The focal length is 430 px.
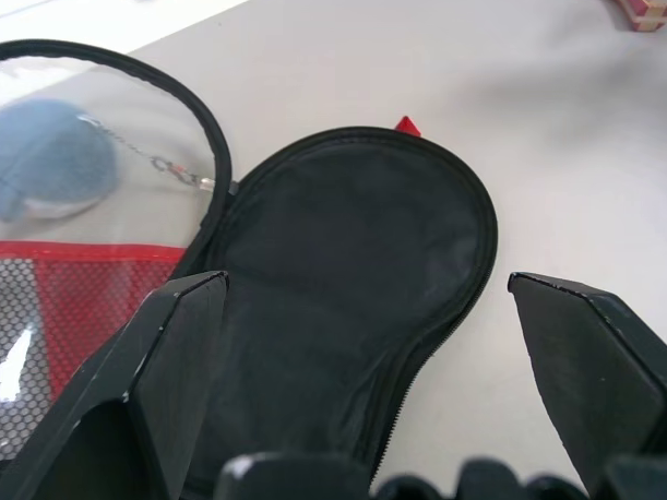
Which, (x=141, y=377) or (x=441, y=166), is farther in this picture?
(x=441, y=166)

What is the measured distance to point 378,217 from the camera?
274 mm

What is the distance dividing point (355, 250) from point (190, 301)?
0.186 meters

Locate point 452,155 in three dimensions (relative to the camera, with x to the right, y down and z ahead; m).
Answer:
(0.084, -0.067, 0.303)

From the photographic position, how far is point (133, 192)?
309 mm

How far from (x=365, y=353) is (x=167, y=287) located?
15.5 centimetres

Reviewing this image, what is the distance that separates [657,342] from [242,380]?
0.186 m

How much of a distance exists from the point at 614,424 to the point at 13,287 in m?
0.311

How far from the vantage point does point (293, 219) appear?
276mm

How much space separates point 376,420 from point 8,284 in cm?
23.8

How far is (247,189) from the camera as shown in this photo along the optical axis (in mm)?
295

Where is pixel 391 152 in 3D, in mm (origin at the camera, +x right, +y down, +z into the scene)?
(41, -70, 307)

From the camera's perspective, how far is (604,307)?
7.3cm

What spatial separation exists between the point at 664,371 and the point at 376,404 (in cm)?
16.0

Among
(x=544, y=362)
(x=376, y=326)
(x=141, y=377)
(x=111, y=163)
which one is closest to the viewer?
(x=141, y=377)

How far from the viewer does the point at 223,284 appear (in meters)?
0.103

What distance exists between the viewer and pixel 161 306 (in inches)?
2.87

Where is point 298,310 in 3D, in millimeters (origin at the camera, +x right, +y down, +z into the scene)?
(-19, 33, 238)

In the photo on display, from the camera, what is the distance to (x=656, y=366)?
6.1 centimetres

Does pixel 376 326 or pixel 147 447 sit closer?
pixel 147 447

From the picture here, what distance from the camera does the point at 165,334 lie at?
0.221 feet

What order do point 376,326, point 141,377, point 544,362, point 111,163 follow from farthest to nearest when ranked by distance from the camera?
point 111,163
point 376,326
point 544,362
point 141,377

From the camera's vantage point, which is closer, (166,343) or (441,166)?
(166,343)
